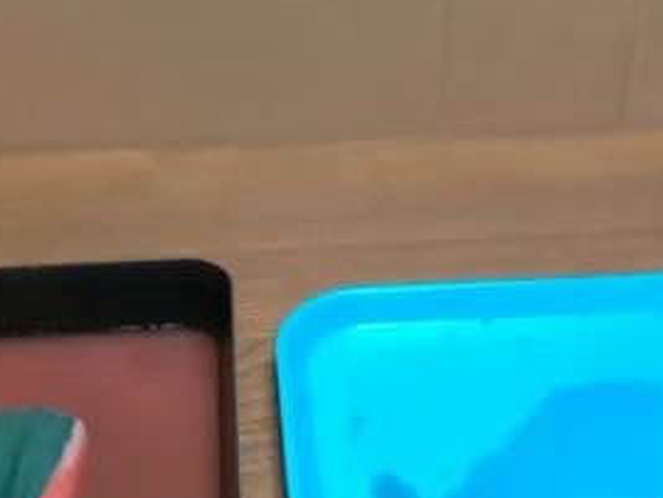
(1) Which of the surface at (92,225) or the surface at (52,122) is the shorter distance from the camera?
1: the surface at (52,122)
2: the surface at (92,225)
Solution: 2
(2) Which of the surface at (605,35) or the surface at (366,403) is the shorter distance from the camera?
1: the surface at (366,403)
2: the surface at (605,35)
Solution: 1
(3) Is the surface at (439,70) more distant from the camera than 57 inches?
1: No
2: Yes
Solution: 1
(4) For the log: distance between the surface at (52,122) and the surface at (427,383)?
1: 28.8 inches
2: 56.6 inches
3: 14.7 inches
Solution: 3
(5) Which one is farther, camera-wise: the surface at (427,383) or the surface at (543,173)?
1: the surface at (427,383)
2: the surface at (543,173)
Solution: 2
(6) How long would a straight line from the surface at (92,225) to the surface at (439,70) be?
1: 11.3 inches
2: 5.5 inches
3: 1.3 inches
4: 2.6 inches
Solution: 1
